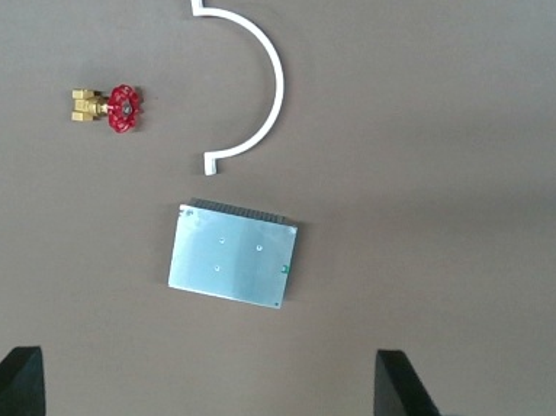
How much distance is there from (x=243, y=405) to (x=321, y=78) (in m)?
0.411

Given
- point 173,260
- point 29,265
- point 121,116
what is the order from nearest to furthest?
1. point 121,116
2. point 173,260
3. point 29,265

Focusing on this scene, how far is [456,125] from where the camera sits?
0.620 m

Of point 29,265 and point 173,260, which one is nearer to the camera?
point 173,260

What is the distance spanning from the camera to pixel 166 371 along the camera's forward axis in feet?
2.322

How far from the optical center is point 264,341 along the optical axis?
0.693 meters

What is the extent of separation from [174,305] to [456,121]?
38.9cm

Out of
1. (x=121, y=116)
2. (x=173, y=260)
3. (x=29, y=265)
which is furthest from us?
(x=29, y=265)

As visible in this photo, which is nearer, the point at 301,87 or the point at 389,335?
the point at 301,87

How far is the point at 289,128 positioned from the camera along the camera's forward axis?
0.625 m

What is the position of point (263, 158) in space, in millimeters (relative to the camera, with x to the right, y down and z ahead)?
(-17, -56, 635)

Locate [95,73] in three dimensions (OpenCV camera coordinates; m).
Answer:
(-0.206, -0.152, 0.614)

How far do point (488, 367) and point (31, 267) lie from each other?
0.562 meters

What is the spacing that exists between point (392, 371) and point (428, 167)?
1.703 feet

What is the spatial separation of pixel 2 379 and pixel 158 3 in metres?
0.536

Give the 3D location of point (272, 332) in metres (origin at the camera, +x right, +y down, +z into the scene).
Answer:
(-0.008, 0.149, 0.690)

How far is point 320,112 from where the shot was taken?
2.033 ft

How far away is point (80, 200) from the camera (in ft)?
2.146

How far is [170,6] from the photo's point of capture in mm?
593

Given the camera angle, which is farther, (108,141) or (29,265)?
(29,265)

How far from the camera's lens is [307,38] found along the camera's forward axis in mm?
599

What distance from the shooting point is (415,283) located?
26.33 inches

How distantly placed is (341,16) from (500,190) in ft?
0.854
